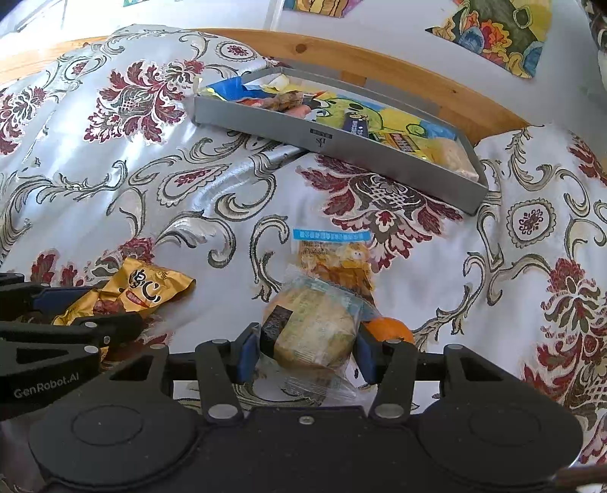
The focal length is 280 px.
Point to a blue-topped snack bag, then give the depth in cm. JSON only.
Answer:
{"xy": [334, 254], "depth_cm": 22.9}

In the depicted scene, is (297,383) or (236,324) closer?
(297,383)

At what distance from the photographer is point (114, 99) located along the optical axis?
26.4 cm

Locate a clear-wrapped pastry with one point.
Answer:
(311, 330)

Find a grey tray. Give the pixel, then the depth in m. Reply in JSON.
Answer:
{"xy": [379, 155], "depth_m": 0.262}

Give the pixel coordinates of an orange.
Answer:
(390, 330)

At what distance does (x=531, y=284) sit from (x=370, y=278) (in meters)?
0.144

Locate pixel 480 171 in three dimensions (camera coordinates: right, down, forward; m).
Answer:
(0.207, -0.106, 0.279)

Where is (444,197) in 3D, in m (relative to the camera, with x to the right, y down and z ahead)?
(0.144, -0.067, 0.266)

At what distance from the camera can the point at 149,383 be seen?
6.1cm

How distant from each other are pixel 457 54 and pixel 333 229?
48.0 cm

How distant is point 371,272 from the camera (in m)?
0.231

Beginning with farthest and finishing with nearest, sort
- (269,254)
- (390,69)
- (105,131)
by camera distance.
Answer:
(390,69) > (105,131) > (269,254)

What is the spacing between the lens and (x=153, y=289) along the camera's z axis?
0.590 feet

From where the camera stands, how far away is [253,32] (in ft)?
1.344

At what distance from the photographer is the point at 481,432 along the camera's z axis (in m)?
0.043

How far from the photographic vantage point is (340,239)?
234mm

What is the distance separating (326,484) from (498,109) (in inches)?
22.05

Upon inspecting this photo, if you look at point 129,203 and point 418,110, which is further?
point 418,110

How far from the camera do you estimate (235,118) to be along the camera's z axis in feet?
0.942

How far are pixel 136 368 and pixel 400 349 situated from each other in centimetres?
8.8
